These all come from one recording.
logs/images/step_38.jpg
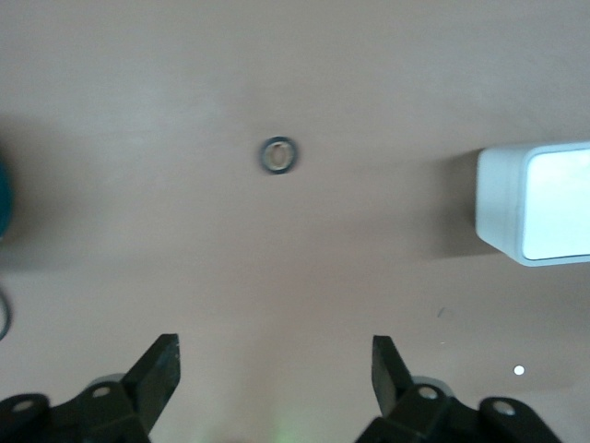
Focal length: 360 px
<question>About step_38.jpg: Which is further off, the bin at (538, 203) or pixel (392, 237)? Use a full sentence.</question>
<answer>Comparing pixel (392, 237) and the bin at (538, 203), the more distant object is pixel (392, 237).</answer>
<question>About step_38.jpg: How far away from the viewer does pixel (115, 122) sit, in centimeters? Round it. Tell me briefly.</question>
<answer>Pixel (115, 122) appears at a camera distance of 51 cm.</answer>
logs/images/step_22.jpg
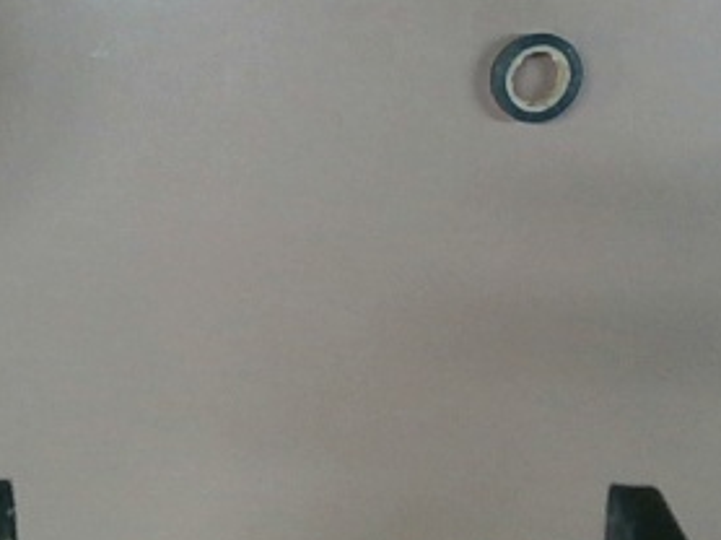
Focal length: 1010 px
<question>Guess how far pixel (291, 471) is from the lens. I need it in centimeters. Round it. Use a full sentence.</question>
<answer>The estimated depth of pixel (291, 471) from the camera is 66 cm.</answer>
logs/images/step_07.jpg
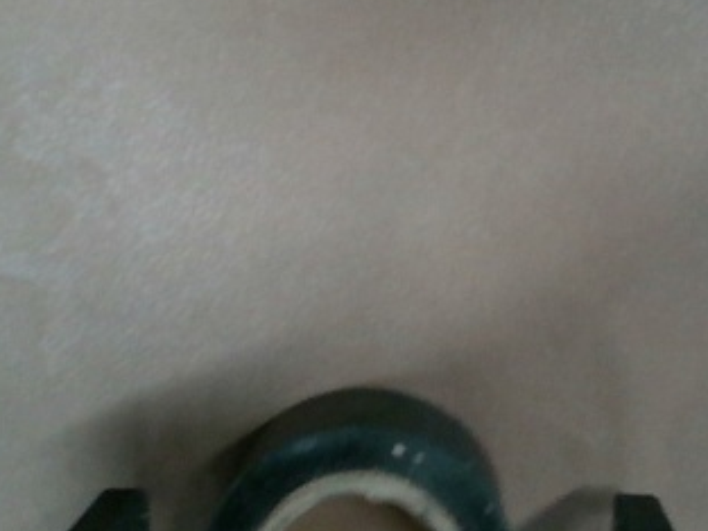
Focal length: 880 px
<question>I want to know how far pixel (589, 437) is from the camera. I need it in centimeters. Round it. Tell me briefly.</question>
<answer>The camera depth at pixel (589, 437) is 15 cm.</answer>
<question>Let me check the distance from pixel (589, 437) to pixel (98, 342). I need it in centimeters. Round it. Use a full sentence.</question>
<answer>The actual distance between pixel (589, 437) and pixel (98, 342) is close to 8 cm.</answer>
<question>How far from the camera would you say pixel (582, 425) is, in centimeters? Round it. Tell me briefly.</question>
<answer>Looking through the camera, pixel (582, 425) is about 15 cm away.</answer>
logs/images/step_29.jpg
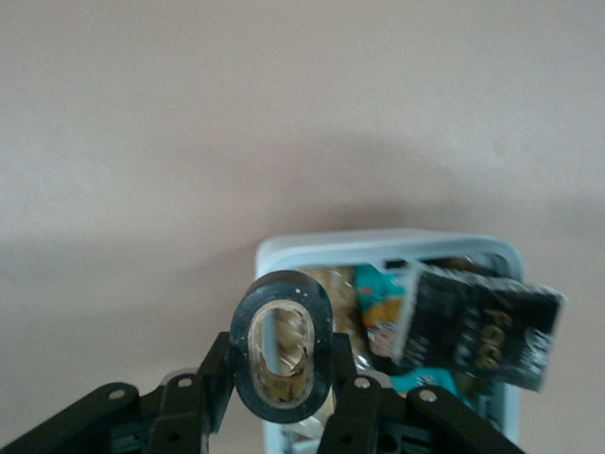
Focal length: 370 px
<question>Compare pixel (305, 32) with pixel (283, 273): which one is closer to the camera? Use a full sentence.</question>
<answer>In this photo, of pixel (305, 32) and pixel (283, 273), the one closer to the camera is pixel (283, 273).</answer>
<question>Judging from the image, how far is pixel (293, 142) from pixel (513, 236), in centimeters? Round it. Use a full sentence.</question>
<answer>Pixel (513, 236) lies at a distance from pixel (293, 142) of about 22 cm.</answer>
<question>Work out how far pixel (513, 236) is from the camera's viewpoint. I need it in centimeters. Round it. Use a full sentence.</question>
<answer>By my estimate, pixel (513, 236) is 33 cm from the camera.</answer>
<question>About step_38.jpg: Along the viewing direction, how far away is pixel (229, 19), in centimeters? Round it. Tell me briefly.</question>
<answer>Along the camera's viewing axis, pixel (229, 19) is 48 cm out.</answer>
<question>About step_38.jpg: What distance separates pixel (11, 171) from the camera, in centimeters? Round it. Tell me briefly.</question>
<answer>The z-distance from the camera to pixel (11, 171) is 53 cm.</answer>
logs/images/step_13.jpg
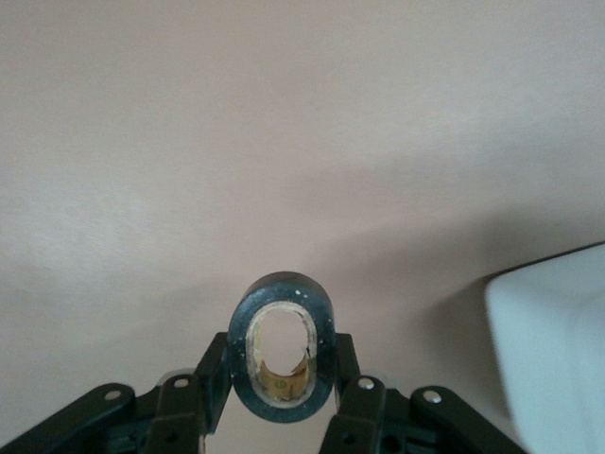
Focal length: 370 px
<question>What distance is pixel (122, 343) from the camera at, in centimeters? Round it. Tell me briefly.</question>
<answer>Measured from the camera, pixel (122, 343) is 27 cm away.</answer>
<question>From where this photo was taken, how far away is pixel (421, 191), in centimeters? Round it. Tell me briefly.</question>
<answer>The camera sees pixel (421, 191) at a depth of 27 cm.</answer>
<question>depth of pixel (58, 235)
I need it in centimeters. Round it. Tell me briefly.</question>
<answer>Looking through the camera, pixel (58, 235) is about 26 cm away.</answer>
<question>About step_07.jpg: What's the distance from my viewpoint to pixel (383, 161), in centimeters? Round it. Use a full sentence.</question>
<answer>From where the picture was taken, pixel (383, 161) is about 14 cm away.</answer>
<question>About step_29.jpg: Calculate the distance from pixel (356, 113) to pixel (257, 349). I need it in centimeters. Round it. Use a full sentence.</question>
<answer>A straight line from pixel (356, 113) to pixel (257, 349) would be 22 cm long.</answer>
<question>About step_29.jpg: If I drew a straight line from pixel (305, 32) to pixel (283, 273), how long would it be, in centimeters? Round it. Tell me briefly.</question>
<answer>The estimated distance from pixel (283, 273) to pixel (305, 32) is 23 cm.</answer>
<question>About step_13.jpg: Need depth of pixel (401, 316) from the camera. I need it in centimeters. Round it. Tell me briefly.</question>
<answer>The distance from the camera to pixel (401, 316) is 28 cm.</answer>
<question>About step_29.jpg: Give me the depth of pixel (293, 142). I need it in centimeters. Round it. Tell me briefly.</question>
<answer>The distance from the camera to pixel (293, 142) is 30 cm.</answer>
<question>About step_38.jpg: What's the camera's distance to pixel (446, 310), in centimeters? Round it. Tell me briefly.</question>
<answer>The camera's distance to pixel (446, 310) comes out to 59 cm.</answer>
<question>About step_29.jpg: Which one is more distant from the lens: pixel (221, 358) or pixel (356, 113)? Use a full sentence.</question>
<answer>Depth comparison of pixel (221, 358) and pixel (356, 113): the farther is pixel (356, 113).</answer>
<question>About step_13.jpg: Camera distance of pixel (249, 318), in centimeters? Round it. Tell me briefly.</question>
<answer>The distance from the camera to pixel (249, 318) is 14 cm.</answer>
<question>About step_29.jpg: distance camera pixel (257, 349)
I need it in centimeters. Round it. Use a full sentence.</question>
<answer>By my estimate, pixel (257, 349) is 14 cm from the camera.</answer>
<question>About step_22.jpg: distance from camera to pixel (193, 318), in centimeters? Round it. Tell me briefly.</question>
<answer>The distance from the camera to pixel (193, 318) is 64 cm.</answer>
